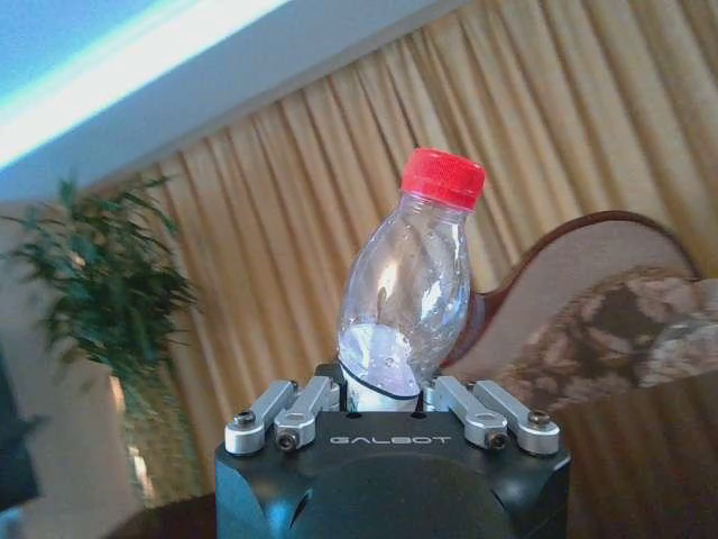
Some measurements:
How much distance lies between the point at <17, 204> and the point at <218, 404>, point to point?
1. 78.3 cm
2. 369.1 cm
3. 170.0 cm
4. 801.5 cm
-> 3
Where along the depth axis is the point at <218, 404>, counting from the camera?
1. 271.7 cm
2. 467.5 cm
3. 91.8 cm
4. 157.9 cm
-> 1
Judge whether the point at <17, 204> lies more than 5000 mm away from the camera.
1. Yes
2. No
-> 2
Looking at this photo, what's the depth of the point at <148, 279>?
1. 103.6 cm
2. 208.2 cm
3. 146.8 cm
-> 2
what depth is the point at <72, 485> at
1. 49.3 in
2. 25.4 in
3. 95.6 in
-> 3
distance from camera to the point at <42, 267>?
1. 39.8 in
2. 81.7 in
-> 2
